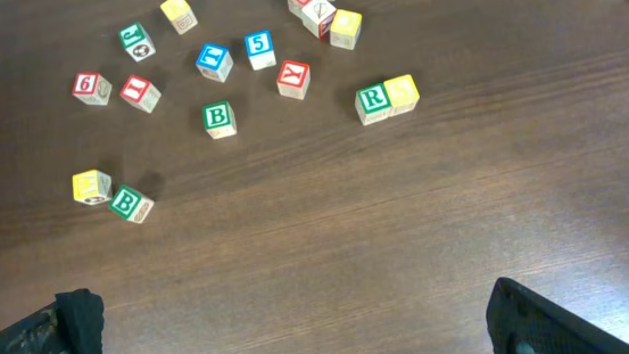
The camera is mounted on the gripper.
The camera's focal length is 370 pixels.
Question: How wide should I open the fingers to get around the blue-faced cube at pixel (213, 59) in centimetres?
Answer: 4.2 cm

Question: How far is the yellow cube at pixel (175, 7) located from the yellow-faced cube at pixel (403, 93) in centimetres?
Answer: 30.1 cm

Question: For the yellow-faced cube at pixel (403, 93) and the yellow cube at pixel (175, 7), whose distance to the camera is larger?
Answer: The yellow cube

Question: What depth would a depth sensor at the camera report for the blue-faced cube at pixel (213, 59) in centimetres?
Answer: 43.7 cm

